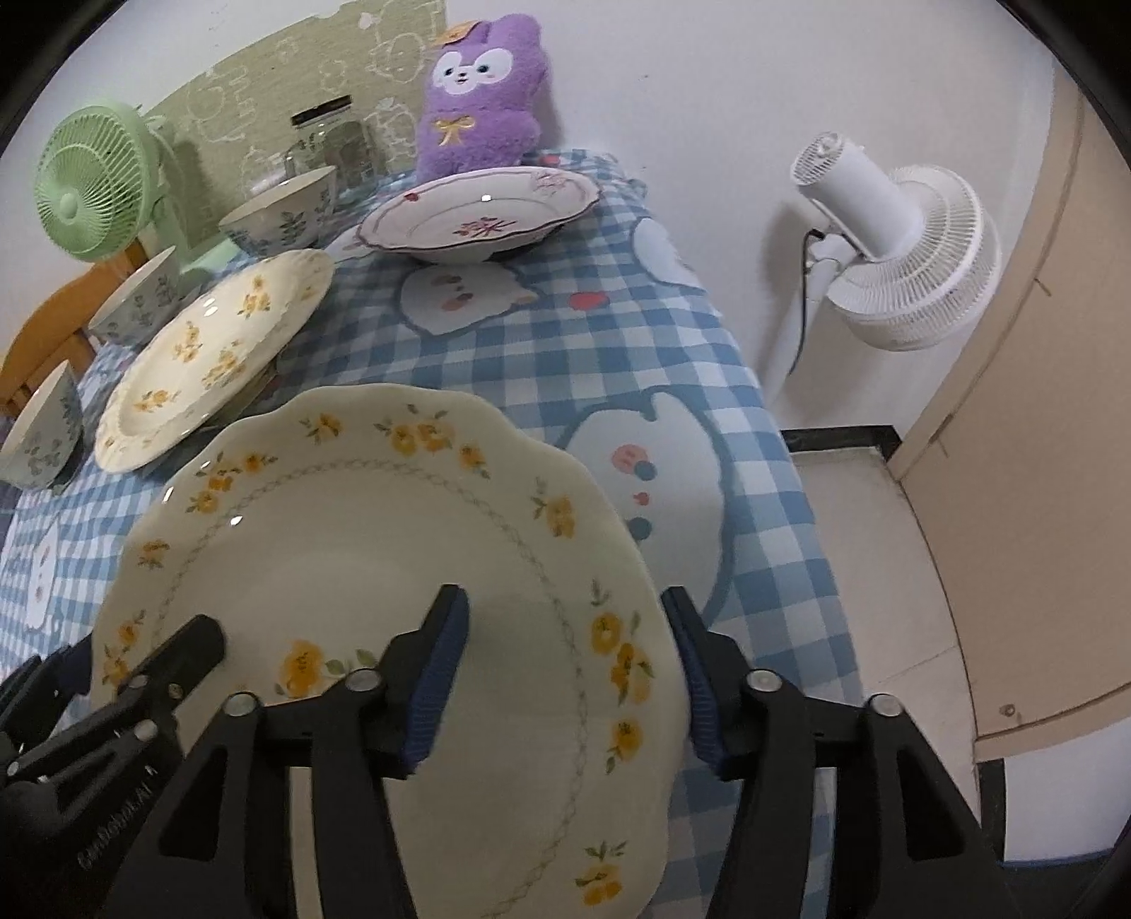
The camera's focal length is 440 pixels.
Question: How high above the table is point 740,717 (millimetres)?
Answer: It's 49 millimeters up.

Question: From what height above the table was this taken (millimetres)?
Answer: The camera is at 133 millimeters.

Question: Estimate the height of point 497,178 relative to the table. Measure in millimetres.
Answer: Its height is 23 millimeters.

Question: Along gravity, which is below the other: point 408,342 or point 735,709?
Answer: Point 408,342 is lower.

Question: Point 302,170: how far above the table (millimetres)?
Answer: It's 68 millimeters up.

